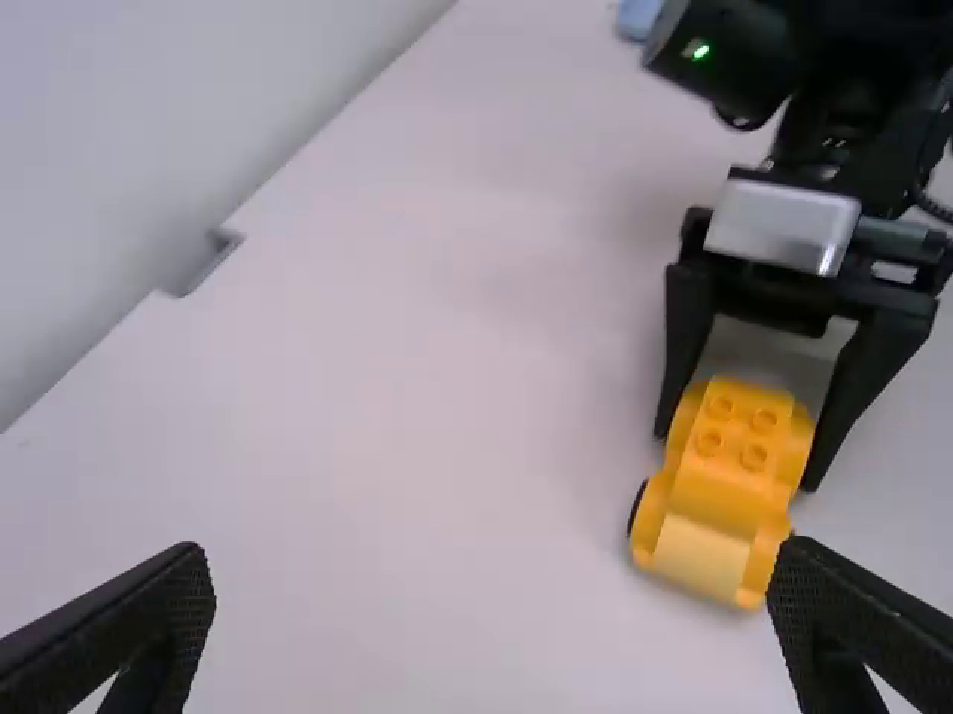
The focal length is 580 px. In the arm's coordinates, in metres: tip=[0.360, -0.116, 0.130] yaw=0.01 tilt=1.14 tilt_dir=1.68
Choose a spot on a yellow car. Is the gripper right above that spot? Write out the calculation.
Yellow car: at (722, 491)
Going straight down, the gripper lands: below the image
Offset right in the image ≈ 0.065 m
Offset up in the image ≈ 0.065 m
Image right, in the arm's axes = (cos(yaw), sin(yaw)) = (cos(0.01), sin(0.01)) = (1.000, 0.010)
Image up, in the arm's axes = (-sin(yaw), cos(yaw)) = (-0.010, 1.000)
Move = offset right * image right + offset up * image up = 0.065 * (1.000, 0.010) + 0.065 * (-0.010, 1.000) = (0.064, 0.066) m
Goal = tip + move = (0.360, -0.116) + (0.064, 0.066) = (0.424, -0.050) m
Length of the move = sqrt(0.064^2 + 0.066^2) = 0.092 m
Lined up (within 0.02 m)? 0.092 >= 0.02, so no
